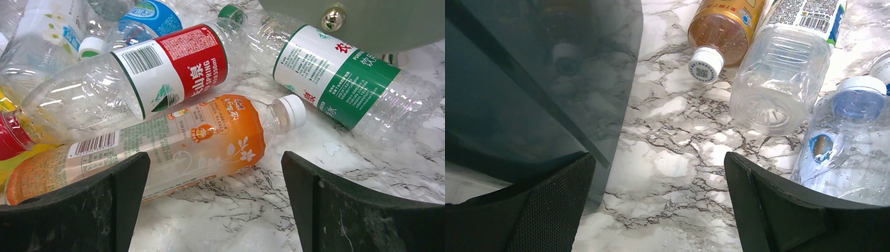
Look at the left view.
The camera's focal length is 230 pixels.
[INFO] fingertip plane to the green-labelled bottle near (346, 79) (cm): 6.5
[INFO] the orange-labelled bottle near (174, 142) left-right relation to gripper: left
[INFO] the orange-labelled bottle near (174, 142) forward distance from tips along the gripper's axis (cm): 1.1
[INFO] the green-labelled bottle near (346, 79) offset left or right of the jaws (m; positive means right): 0.107
